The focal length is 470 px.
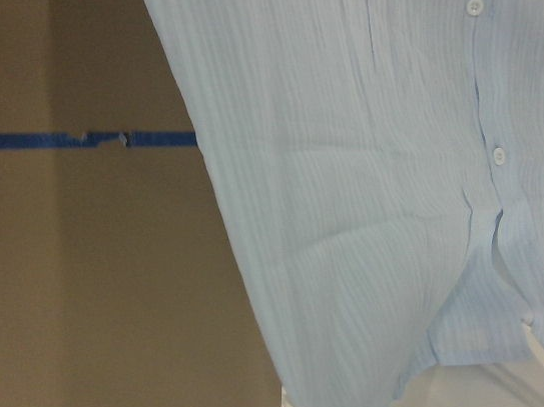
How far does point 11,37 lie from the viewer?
0.263 m

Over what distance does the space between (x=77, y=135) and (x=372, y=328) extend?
20.7 cm

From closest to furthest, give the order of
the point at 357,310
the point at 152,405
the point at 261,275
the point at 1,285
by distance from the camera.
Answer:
the point at 261,275, the point at 357,310, the point at 1,285, the point at 152,405

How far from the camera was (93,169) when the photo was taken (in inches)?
11.65

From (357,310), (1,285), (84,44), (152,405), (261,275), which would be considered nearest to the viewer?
(261,275)

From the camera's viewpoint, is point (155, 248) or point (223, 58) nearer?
point (223, 58)

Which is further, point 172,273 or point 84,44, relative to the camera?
point 172,273

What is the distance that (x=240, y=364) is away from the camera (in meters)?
0.362

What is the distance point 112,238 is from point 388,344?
0.188 metres

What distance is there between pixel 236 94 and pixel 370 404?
148mm

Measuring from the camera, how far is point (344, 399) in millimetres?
196

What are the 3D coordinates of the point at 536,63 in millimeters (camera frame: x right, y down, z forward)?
(173, -92, 303)

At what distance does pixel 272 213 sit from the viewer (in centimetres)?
20.0

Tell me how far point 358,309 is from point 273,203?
2.65 inches

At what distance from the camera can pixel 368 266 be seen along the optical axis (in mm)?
235

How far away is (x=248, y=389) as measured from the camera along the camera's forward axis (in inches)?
14.52

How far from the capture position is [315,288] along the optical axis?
0.207 meters

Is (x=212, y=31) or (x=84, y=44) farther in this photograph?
(x=84, y=44)

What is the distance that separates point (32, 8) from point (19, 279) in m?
0.168

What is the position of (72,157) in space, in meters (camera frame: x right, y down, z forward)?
(-0.125, -0.029, 0.290)

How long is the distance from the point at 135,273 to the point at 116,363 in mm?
70

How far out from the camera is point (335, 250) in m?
0.224

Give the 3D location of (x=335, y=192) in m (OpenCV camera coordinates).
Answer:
(0.032, -0.006, 0.233)
